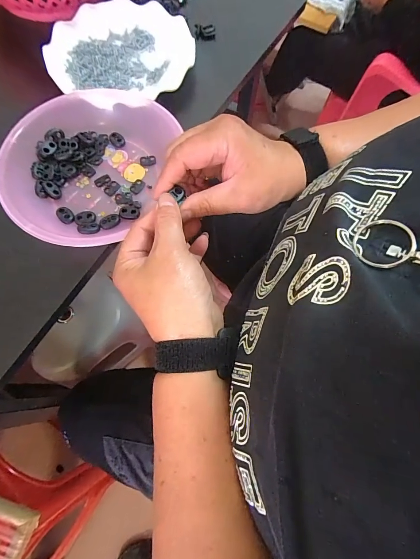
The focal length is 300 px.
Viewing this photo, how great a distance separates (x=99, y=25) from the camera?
40.5 centimetres

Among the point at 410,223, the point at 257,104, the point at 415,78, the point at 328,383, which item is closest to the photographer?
the point at 328,383

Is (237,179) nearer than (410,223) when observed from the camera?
No

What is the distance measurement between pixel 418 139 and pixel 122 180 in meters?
0.279

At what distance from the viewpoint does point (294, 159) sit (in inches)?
10.17

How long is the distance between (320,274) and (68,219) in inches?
10.72

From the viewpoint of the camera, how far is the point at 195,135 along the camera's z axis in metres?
0.236

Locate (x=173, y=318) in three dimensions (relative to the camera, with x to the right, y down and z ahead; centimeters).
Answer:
(-2.4, 2.6, 20.4)

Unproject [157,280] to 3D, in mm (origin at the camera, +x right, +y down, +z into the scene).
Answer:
(-36, 0, 209)

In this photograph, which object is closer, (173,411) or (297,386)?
(297,386)

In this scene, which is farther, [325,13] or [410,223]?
[325,13]

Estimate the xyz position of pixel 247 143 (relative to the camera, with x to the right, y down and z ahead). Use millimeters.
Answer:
(29, -105, 232)

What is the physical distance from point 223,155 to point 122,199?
148 mm

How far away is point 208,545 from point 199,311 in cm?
13.4

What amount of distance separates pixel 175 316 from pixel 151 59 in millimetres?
381

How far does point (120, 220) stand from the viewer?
1.068 feet

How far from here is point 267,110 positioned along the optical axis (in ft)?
4.030

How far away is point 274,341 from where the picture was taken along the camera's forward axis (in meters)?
0.167

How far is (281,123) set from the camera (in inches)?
50.27

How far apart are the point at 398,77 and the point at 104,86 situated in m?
0.762

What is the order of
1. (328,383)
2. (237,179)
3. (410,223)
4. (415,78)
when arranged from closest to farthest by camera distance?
1. (328,383)
2. (410,223)
3. (237,179)
4. (415,78)

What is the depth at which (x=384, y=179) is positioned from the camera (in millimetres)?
178

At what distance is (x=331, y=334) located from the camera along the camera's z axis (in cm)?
14.5
